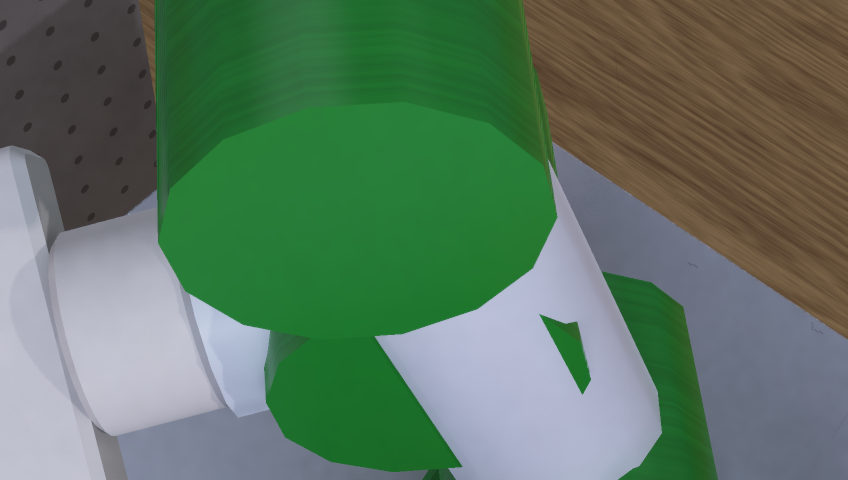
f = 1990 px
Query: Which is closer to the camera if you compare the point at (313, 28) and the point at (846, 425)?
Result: The point at (313, 28).
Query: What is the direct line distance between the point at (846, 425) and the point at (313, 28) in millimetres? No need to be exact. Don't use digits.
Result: Four hundred fifty-six millimetres.
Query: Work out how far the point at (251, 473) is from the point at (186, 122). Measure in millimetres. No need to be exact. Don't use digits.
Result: Three hundred eighty millimetres.
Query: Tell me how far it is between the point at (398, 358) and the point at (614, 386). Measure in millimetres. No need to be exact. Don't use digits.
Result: Eighty-seven millimetres.
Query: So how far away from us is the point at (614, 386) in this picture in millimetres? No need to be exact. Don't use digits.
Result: Six hundred fifty-three millimetres.
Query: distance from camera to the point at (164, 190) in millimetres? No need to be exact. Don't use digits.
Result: Five hundred two millimetres.
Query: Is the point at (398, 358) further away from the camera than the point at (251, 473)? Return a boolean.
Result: False
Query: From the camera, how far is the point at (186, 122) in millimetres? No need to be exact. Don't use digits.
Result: Four hundred ninety-five millimetres.
